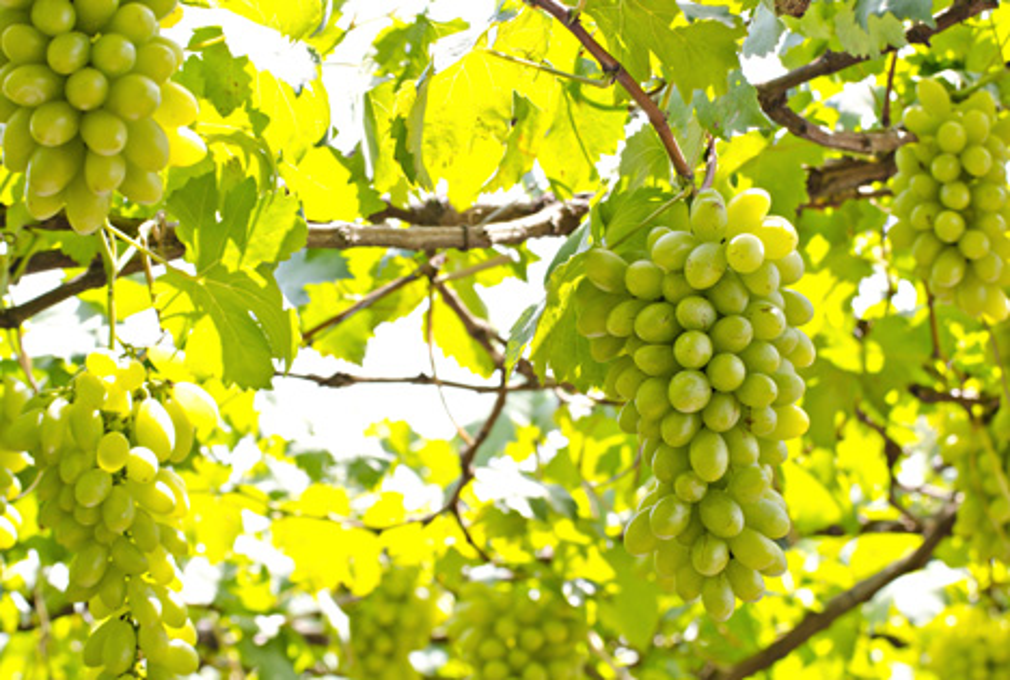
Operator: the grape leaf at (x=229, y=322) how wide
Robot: about 96 millimetres
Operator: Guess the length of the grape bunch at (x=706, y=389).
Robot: about 218 millimetres
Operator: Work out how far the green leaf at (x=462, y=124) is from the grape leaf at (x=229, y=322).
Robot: about 190 millimetres
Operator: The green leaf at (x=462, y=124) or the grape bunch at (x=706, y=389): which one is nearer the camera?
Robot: the grape bunch
